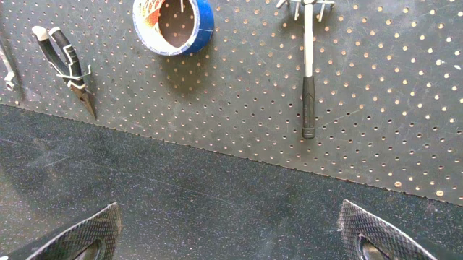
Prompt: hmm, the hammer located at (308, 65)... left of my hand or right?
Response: right

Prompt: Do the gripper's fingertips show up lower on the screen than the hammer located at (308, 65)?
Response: yes

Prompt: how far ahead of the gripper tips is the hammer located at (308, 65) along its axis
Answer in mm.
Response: 236 mm

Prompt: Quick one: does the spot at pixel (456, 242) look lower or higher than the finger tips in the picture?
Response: lower

